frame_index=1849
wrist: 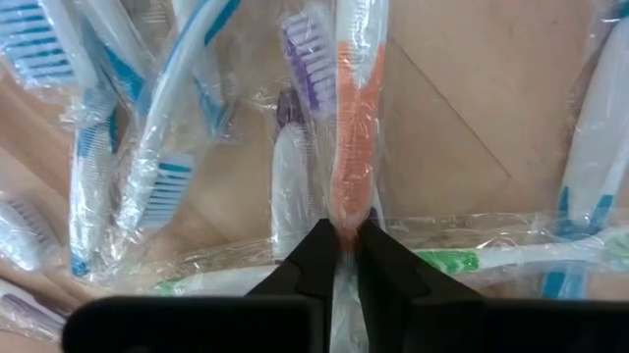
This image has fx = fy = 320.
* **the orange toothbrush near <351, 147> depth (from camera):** 9cm
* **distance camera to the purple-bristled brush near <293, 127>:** 10cm
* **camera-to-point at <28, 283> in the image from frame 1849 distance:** 15cm
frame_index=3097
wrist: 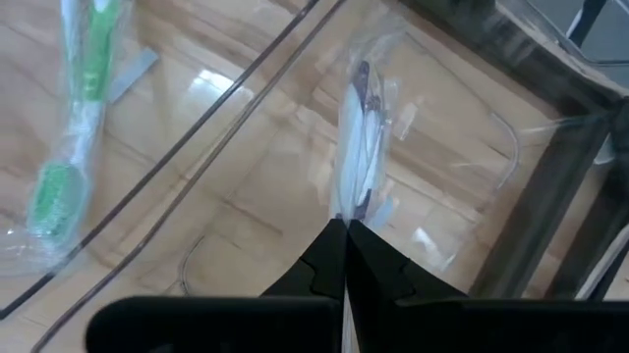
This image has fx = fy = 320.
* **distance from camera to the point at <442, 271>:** 22cm
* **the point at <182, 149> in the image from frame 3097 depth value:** 20cm
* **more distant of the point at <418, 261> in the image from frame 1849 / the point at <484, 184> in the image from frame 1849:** the point at <484, 184> in the image from frame 1849
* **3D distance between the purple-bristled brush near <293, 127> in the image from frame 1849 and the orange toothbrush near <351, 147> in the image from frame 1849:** 2cm
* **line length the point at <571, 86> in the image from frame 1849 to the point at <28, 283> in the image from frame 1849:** 23cm
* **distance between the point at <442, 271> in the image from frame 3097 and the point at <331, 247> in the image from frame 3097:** 17cm
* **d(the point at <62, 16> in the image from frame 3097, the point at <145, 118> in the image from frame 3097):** 8cm
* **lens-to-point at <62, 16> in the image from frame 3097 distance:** 19cm
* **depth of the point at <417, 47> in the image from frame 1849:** 9cm
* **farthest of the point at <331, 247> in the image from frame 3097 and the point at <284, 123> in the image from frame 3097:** the point at <284, 123> in the image from frame 3097
